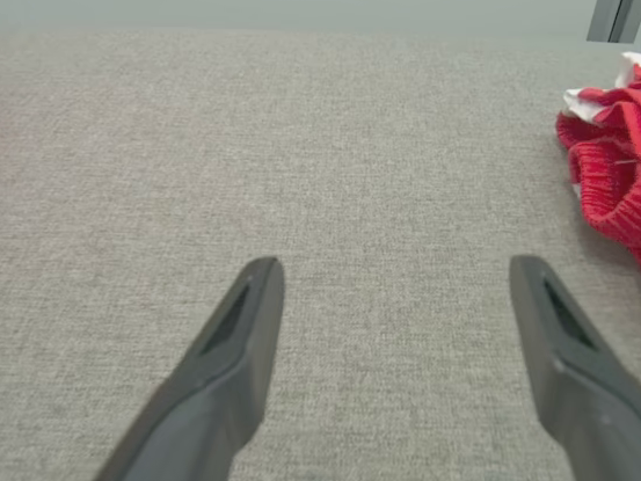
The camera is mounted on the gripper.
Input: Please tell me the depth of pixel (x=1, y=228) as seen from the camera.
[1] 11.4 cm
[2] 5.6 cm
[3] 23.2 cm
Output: [3] 23.2 cm
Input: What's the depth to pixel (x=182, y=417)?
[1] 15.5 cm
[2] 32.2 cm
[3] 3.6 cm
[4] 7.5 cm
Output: [4] 7.5 cm
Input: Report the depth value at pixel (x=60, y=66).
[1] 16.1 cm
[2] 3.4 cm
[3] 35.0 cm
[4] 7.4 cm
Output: [3] 35.0 cm
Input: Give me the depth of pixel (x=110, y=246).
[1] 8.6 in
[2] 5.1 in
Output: [1] 8.6 in
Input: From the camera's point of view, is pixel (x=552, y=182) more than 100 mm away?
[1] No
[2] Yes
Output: [2] Yes
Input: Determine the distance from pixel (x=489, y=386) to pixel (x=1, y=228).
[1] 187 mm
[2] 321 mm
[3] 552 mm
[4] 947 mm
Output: [1] 187 mm
